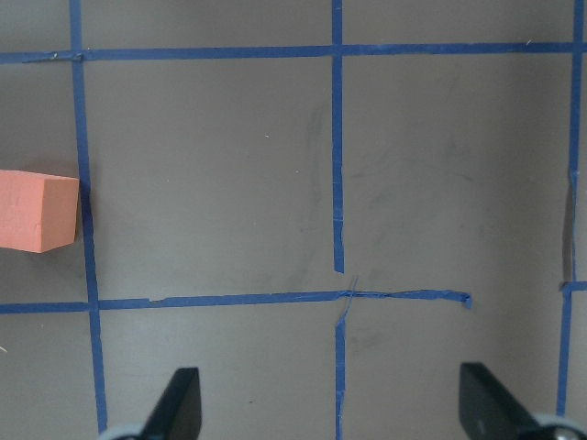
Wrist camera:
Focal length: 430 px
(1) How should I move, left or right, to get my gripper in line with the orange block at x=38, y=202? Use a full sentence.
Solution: The orange block at x=38, y=202 is positioned to the gripper's left.
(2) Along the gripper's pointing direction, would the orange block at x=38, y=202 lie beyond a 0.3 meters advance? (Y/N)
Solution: N.
